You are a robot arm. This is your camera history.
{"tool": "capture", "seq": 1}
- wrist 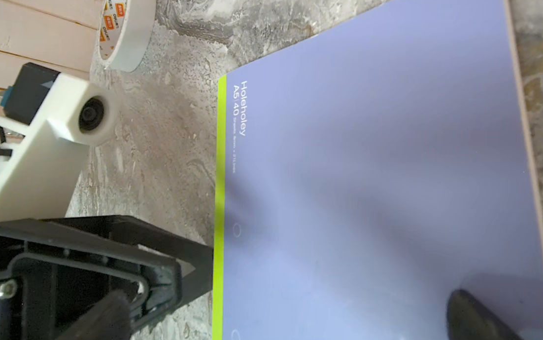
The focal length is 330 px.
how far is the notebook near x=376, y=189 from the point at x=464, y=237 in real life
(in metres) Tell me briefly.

That's roughly 0.034m.

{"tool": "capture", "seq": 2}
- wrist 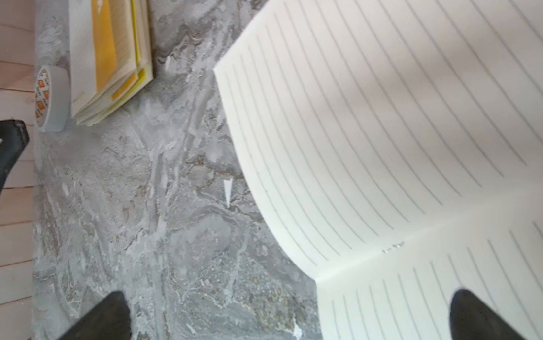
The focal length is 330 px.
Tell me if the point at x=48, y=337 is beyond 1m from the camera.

no

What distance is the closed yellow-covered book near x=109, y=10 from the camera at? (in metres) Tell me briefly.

I'd estimate 0.307m.

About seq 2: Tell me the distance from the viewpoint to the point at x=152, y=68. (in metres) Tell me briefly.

The depth is 0.322m.

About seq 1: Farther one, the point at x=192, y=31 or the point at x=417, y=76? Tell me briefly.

The point at x=192, y=31 is farther.

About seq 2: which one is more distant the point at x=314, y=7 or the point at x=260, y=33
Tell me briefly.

The point at x=260, y=33 is further away.

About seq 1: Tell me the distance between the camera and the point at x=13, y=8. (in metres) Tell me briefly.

About 0.461m.

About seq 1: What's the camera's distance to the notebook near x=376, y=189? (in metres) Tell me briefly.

Looks like 0.127m.

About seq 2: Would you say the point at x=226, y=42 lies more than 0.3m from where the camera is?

no

